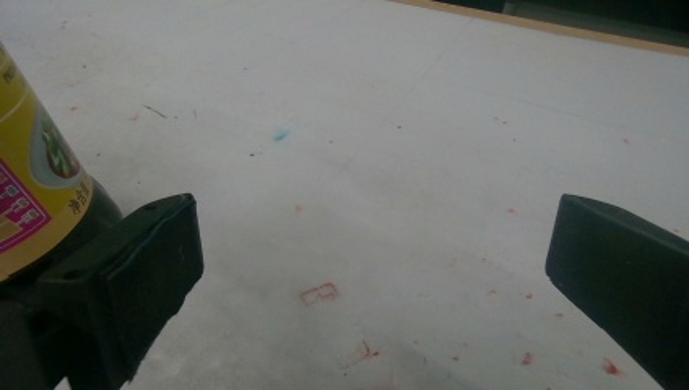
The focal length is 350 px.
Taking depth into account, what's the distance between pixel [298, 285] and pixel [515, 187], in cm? 12.4
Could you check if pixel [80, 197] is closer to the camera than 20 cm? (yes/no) yes
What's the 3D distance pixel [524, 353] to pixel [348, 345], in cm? 6.2
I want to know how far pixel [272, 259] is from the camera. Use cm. 14.8
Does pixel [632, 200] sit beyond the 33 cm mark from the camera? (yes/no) no
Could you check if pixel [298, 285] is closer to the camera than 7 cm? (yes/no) no
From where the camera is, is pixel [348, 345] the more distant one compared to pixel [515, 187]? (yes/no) no
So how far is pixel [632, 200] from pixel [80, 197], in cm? 25.1
